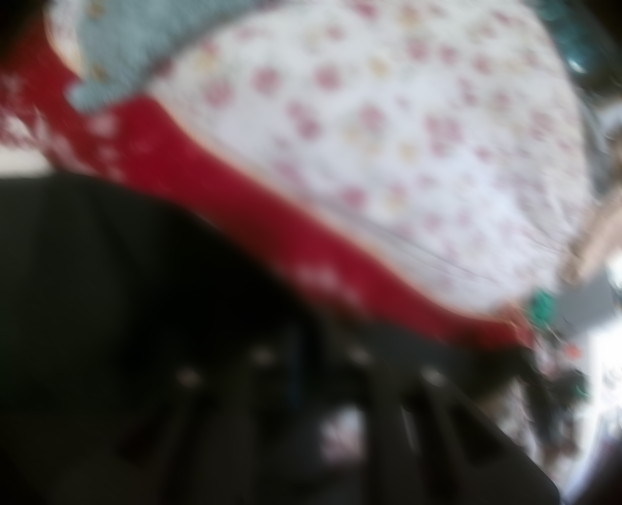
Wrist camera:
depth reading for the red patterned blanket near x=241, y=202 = 21.3 cm
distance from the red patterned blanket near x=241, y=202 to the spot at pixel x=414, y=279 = 28.1 cm
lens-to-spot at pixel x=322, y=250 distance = 25.0 cm
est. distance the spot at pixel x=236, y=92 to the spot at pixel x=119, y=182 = 13.7 cm
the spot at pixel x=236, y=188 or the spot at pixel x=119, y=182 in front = the spot at pixel x=119, y=182
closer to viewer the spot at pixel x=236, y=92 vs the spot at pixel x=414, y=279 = the spot at pixel x=236, y=92
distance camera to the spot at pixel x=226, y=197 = 20.4 cm
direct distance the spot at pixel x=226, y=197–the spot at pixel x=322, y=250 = 11.1 cm
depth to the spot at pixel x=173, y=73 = 16.2 cm
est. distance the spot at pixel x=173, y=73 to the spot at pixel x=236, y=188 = 15.0 cm
